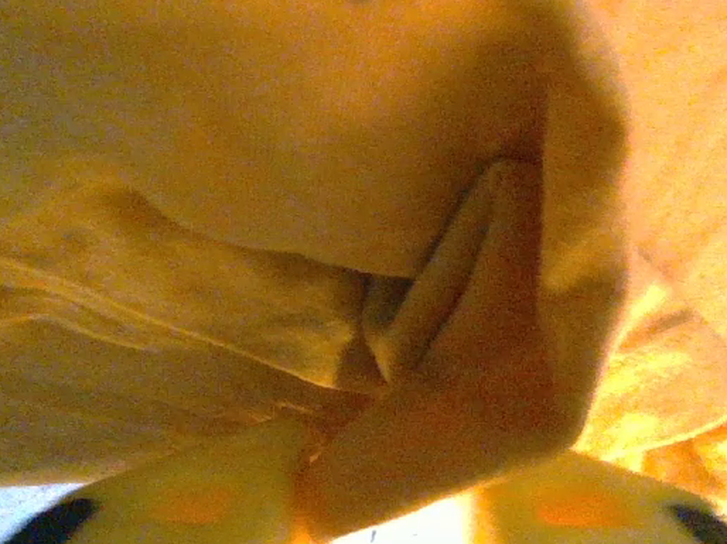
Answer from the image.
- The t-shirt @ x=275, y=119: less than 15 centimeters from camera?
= yes
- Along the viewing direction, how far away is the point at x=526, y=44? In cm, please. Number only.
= 8.5
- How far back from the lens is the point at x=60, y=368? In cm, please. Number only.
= 8.5
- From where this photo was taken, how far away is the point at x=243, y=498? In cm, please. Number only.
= 6.7
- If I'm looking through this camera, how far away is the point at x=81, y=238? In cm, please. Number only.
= 7.9
